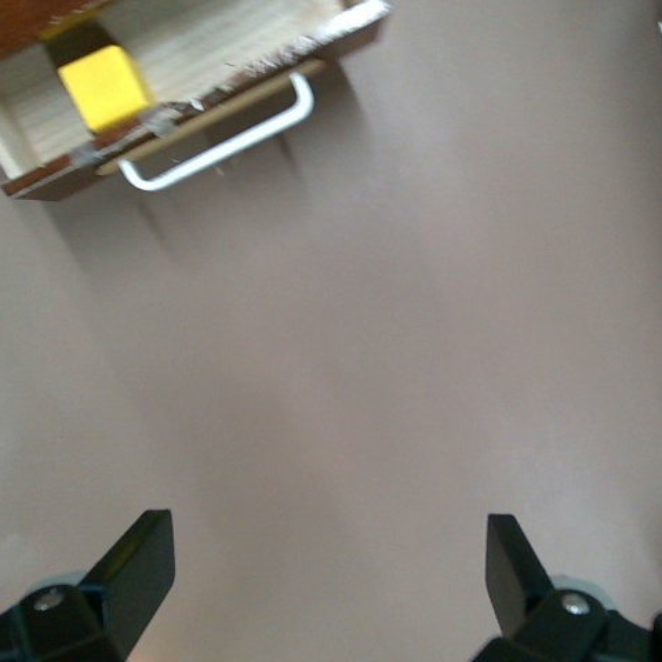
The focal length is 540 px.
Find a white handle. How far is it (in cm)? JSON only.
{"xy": [288, 117], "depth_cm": 45.2}
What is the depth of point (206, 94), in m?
0.417
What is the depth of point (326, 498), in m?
0.668
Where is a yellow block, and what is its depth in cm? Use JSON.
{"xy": [105, 83], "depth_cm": 41.4}
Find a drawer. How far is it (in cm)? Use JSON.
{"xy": [218, 61], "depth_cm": 46.0}
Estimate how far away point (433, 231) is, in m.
0.623
